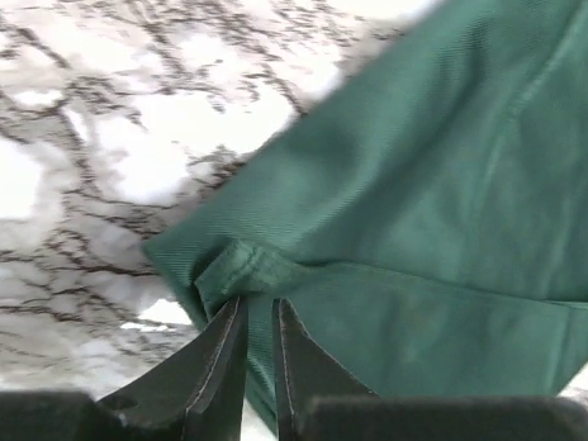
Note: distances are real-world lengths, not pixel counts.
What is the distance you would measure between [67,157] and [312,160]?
0.247 feet

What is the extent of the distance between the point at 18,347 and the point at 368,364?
0.134 metres

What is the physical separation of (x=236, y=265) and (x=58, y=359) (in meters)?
0.061

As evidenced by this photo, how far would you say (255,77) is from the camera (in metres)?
0.162

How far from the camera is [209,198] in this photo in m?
0.162

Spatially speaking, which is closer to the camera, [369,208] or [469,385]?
[369,208]

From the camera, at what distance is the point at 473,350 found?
24.7 cm

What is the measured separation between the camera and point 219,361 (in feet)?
0.311

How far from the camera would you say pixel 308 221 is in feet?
0.549

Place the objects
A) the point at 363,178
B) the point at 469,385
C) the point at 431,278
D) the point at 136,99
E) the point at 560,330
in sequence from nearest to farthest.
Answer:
1. the point at 136,99
2. the point at 363,178
3. the point at 431,278
4. the point at 469,385
5. the point at 560,330

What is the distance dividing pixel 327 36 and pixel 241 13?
0.107 feet

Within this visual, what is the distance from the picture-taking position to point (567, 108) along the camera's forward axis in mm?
248

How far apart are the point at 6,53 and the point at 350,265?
129 mm

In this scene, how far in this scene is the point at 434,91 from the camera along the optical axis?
185mm

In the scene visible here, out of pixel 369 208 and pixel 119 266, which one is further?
pixel 369 208

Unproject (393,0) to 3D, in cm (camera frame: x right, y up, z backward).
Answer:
(3.6, 7.9, -18.4)

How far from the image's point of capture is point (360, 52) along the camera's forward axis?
7.15 inches

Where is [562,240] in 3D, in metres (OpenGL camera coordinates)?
(0.146, -0.011, -0.273)

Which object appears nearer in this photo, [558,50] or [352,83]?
[352,83]

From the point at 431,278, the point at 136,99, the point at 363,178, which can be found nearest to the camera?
the point at 136,99

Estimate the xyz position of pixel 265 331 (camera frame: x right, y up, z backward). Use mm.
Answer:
(-10, -41, -180)

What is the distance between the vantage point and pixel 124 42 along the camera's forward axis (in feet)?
0.458
